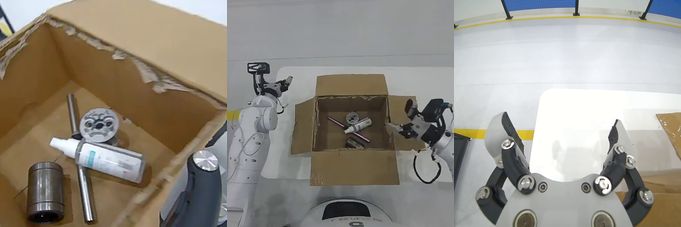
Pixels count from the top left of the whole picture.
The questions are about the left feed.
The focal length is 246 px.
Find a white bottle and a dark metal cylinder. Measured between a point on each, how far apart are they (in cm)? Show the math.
White bottle: at (107, 159), depth ≈ 33.2 cm
Dark metal cylinder: at (44, 193), depth ≈ 32.4 cm
Offset across the image ≈ 9.3 cm
Depth offset = 33.2 - 32.4 = 0.8 cm
Straight-line distance = sqrt(offset across the image^2 + depth offset^2) = sqrt(9.3^2 + 0.8^2) = 9.3 cm
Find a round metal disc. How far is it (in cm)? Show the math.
Location: (98, 124)
Edge pixels: (79, 123), (119, 127)
Size in the image = sqrt((119 - 79)^2 + (127 - 123)^2) = 40 px
Actual size ≈ 6.0 cm
Depth = focal length * actual size / size in the image = 246 * 6.0 / 40 = 36.9 cm
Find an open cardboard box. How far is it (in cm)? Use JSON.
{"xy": [188, 47], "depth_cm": 27.1}
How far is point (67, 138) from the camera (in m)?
0.412
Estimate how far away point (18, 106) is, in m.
0.435
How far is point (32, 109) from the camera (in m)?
0.460
